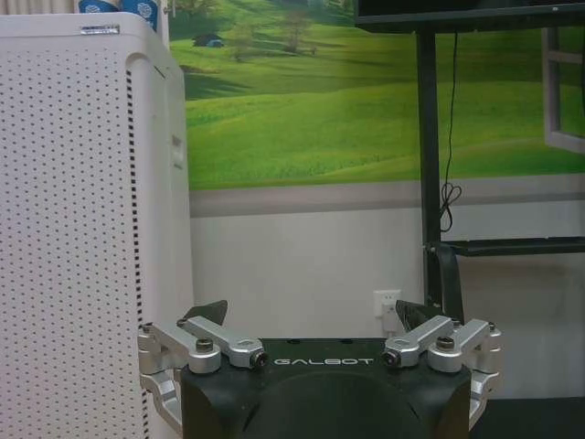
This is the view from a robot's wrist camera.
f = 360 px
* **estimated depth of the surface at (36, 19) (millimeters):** 630
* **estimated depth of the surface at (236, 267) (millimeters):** 1131
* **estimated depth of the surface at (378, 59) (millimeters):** 1110
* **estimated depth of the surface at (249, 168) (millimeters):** 1120
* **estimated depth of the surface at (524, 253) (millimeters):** 834
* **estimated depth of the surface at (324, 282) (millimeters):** 1134
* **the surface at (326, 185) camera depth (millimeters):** 1122
